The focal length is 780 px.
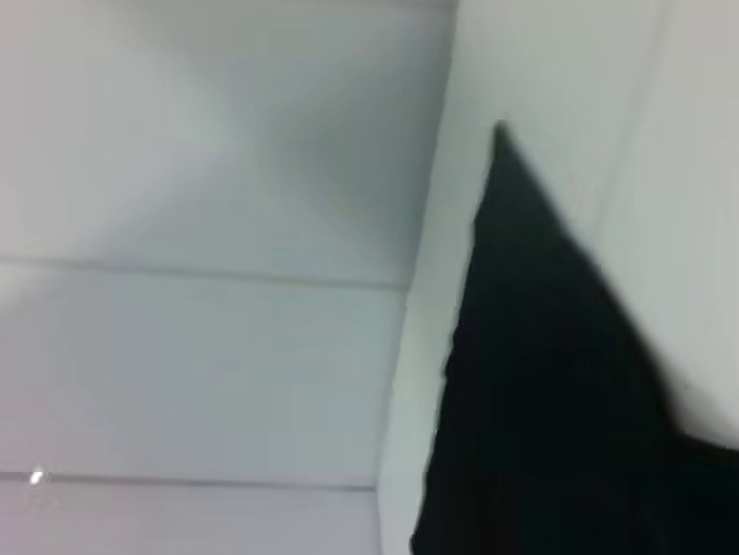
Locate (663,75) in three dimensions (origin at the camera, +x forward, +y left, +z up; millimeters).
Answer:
(406, -149, 102)

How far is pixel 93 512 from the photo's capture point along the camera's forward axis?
4.038 feet

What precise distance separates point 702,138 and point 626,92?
3.83 inches

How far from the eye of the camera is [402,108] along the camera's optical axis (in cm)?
105.0

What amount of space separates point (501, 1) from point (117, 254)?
0.638 m

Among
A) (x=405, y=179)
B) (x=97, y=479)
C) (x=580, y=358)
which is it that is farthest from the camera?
(x=97, y=479)

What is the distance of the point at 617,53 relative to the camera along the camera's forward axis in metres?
0.468

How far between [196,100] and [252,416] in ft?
1.664

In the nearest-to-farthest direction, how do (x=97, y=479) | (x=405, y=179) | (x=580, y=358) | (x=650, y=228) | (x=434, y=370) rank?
(x=650, y=228), (x=580, y=358), (x=434, y=370), (x=405, y=179), (x=97, y=479)

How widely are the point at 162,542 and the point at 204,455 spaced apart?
0.475ft

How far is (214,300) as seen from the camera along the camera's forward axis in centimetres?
115.4

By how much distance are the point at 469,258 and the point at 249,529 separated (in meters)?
0.693

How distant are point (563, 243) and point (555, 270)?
0.91 inches

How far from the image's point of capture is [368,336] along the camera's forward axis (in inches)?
47.36

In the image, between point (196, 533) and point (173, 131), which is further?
point (196, 533)

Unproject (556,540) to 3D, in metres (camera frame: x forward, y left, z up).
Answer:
(0.494, -0.117, -0.164)

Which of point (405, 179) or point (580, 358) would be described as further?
point (405, 179)

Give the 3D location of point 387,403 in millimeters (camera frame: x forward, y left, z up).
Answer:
(1261, -28, -204)

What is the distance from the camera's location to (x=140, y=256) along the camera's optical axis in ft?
3.650

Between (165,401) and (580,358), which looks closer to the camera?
(580,358)

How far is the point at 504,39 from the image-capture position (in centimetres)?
73.8

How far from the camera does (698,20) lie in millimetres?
373

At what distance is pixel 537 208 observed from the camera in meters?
0.580
